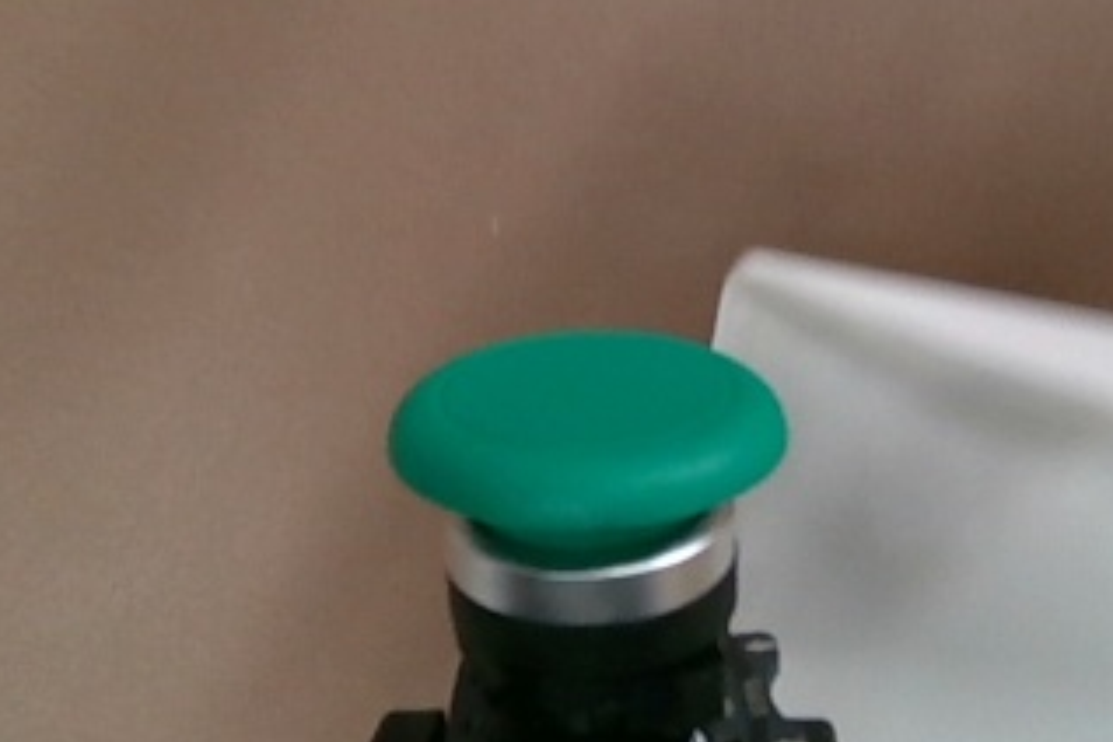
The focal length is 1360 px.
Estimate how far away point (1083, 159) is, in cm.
30.2
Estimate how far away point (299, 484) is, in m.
0.341
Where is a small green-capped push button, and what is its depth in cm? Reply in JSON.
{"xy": [582, 442], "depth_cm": 12.8}
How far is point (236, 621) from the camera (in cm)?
35.4
